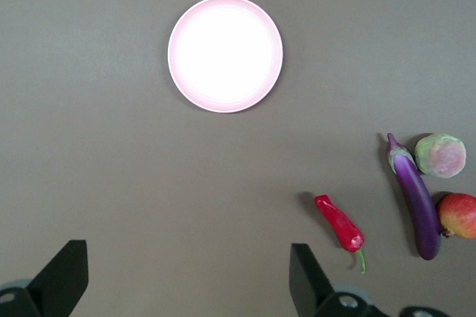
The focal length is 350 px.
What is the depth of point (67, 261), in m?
0.131
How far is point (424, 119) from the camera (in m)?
0.619
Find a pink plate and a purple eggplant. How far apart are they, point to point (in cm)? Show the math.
Pink plate: pixel (224, 44), depth ≈ 61.1 cm
Purple eggplant: pixel (416, 192), depth ≈ 59.8 cm
Gap in the image plane ≈ 42.5 cm
Depth gap = 61.1 - 59.8 = 1.3 cm
Total distance = √(gap in the image plane² + depth gap²) = √(42.5² + 1.3²) = 42.5 cm
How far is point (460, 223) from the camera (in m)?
0.579
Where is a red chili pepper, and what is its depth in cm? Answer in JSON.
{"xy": [351, 238], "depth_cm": 61.0}
